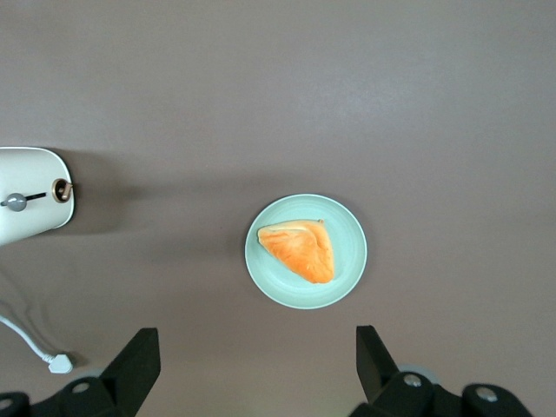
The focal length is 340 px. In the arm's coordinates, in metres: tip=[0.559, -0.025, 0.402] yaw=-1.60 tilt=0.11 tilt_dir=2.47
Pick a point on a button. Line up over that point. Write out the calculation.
Button: pixel (15, 202)
Where the gripper would land: (292, 189)
Error right in the picture ≈ -0.354 m
Error up in the picture ≈ 0.011 m (as if seen from straight overhead; perspective puts the point's pixel below the landing spot)
Picture right, in the arm's axes = (cos(yaw), sin(yaw)) = (cos(-1.60), sin(-1.60)) = (-0.029, -1.000)
Picture up, in the arm's axes = (-sin(yaw), cos(yaw)) = (1.000, -0.029)
Move = error right · picture right + error up · picture up = -0.354 · (-0.029, -1.000) + 0.011 · (1.000, -0.029) = (0.021, 0.354) m
Target = tip + move = (0.559, -0.025) + (0.021, 0.354) = (0.580, 0.329) m
Distance to move = √(0.021² + 0.354²) = 0.355 m
Lined up before the move (within 0.02 m)? 0.355 ≥ 0.02, so no
